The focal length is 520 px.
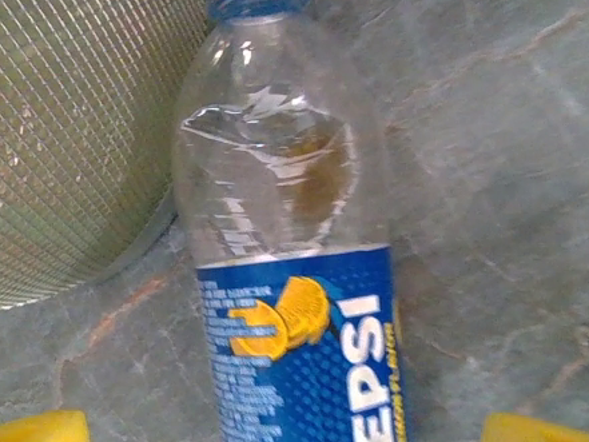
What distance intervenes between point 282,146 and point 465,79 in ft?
0.222

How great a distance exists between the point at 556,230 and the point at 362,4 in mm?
97

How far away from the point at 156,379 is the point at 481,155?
0.504ft

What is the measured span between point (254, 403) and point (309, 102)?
0.272 ft

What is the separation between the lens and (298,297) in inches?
5.22

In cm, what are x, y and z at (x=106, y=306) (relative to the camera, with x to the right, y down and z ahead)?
(-8.2, 3.7, 22.4)

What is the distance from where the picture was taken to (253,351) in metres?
0.135

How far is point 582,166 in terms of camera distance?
156mm

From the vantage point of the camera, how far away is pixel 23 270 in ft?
0.497

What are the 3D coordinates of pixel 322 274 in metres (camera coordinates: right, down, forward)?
(0.007, 0.014, 0.133)

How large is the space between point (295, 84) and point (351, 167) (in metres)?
0.029

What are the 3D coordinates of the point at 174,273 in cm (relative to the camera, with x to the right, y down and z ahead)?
(-4.9, 2.1, 21.0)

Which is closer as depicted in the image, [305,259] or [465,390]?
[305,259]

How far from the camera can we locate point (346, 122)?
14.2 centimetres

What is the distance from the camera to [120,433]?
0.733 feet

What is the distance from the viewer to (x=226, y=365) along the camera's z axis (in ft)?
0.458

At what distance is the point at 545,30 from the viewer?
0.159 meters

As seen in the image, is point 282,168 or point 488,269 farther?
point 488,269

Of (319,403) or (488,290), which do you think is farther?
(488,290)

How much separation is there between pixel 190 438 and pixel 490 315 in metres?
0.128

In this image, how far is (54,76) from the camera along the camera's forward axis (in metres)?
0.127
